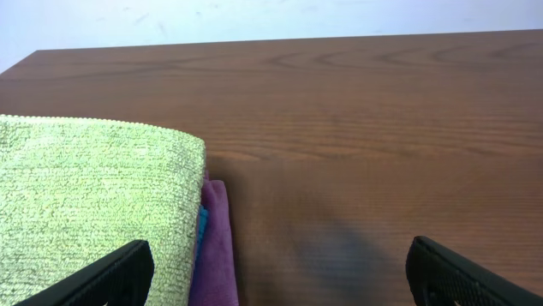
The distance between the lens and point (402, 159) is 0.31 metres.
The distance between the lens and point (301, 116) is 0.38 metres.
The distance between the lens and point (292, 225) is 0.26 metres.
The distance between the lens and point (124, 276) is 0.08 metres.
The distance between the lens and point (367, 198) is 0.28 metres.
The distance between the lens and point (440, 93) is 0.40 metres.
